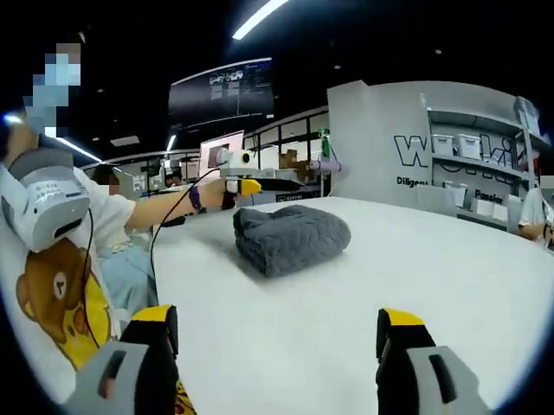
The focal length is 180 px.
3D distance between the spot at column 249, row 99 and the spot at column 284, row 322 (metres) = 0.8
3D distance between the spot at column 248, row 335 and the spot at column 173, row 154 (metres) = 6.7
3D distance between the spot at column 338, row 179 and the spot at column 259, row 143 (metres) = 3.3
farther of the spot at column 248, row 335 and the spot at column 249, row 99 = spot at column 249, row 99
the spot at column 338, row 179/the spot at column 172, row 153 farther from lens = spot at column 172, row 153
the spot at column 284, row 322 camera depth (metres) = 0.2
